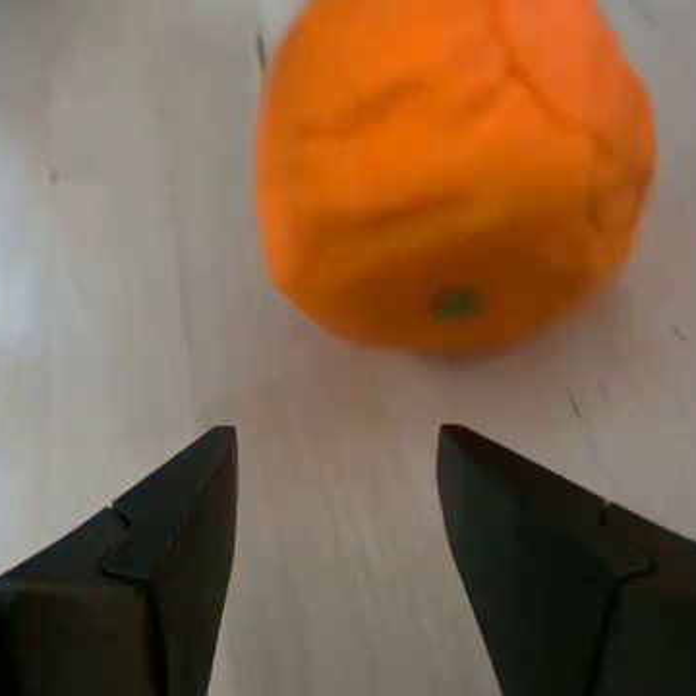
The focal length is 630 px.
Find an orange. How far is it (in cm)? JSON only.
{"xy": [455, 173], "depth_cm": 9.0}
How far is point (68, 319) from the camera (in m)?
0.197
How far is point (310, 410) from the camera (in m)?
0.149
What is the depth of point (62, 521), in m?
0.163
